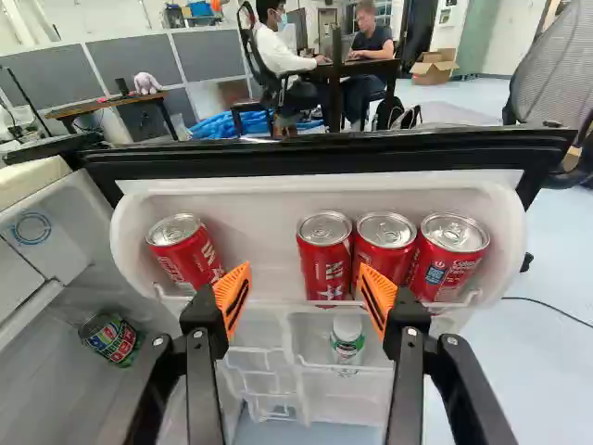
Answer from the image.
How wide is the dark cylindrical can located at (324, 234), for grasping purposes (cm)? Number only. 4.8
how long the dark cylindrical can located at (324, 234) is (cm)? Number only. 9.8
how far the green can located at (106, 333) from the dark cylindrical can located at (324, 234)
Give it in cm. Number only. 43.4
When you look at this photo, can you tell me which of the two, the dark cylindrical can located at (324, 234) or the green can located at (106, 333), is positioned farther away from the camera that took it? green can
